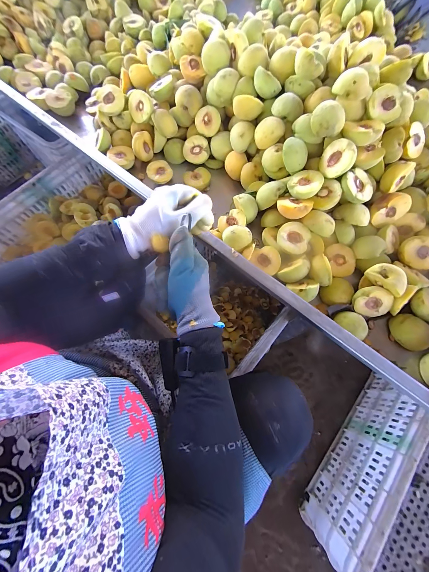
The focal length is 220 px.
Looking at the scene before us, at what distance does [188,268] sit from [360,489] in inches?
25.35

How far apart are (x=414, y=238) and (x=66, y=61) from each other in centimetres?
98.0

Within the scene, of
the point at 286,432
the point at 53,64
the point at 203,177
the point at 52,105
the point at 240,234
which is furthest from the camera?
the point at 53,64

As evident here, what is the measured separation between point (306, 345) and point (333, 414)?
22.4 centimetres

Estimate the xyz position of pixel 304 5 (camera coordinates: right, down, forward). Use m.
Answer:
(0.297, -0.929, 0.743)

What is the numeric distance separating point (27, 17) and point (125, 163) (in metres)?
0.681

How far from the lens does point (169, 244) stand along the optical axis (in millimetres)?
308

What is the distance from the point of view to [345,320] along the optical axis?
1.233ft

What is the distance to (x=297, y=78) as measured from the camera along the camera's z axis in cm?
41.8

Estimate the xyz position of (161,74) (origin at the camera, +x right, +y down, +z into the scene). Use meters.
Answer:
(-0.130, -0.513, 0.544)

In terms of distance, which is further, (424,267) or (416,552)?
(416,552)

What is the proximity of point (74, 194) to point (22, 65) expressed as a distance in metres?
0.338

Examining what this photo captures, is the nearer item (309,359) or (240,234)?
(240,234)

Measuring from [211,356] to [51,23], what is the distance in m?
1.088

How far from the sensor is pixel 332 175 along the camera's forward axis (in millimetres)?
398

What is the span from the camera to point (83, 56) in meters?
0.642

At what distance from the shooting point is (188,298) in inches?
11.31

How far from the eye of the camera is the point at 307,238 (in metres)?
0.403

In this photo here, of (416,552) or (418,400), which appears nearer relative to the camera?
(418,400)

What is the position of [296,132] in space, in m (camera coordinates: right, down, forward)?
(0.150, -0.280, 0.409)

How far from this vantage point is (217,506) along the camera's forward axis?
0.715 ft

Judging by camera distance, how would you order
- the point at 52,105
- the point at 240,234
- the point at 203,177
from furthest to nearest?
the point at 52,105
the point at 203,177
the point at 240,234

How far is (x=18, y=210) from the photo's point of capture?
0.683 m
